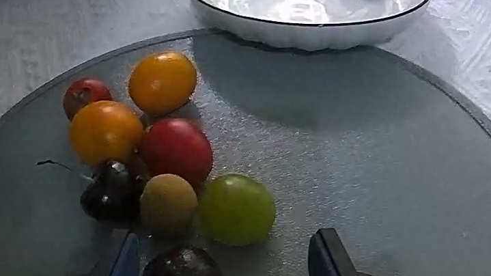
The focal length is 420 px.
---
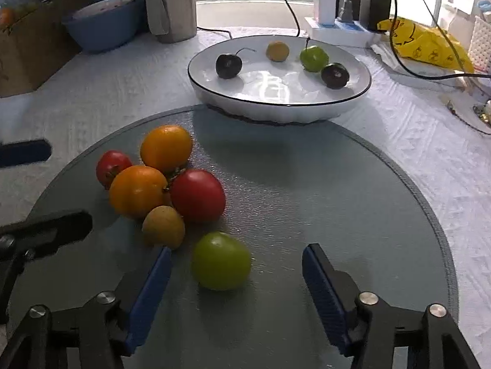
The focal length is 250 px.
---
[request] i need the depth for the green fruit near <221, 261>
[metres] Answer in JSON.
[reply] {"estimate_m": 0.111}
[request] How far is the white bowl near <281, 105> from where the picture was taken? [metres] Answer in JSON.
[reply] {"estimate_m": 0.166}
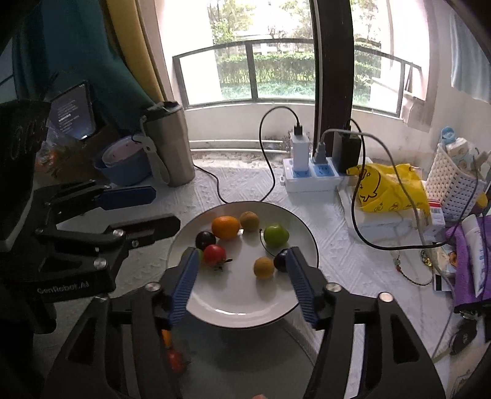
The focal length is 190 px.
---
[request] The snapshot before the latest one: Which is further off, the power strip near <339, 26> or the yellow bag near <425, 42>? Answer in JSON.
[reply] {"estimate": "power strip"}
